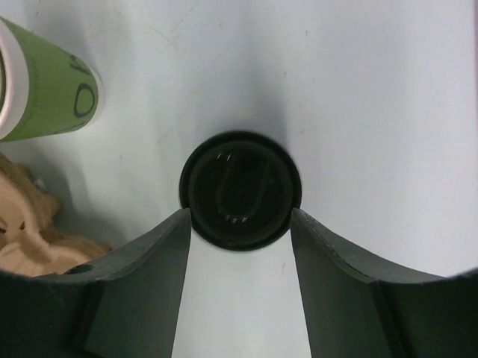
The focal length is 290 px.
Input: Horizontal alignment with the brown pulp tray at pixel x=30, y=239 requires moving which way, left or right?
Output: Left.
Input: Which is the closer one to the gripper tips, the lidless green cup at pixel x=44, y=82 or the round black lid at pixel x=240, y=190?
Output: closer: the round black lid
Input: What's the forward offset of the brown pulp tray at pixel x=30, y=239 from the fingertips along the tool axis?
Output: Estimated 2.7cm.
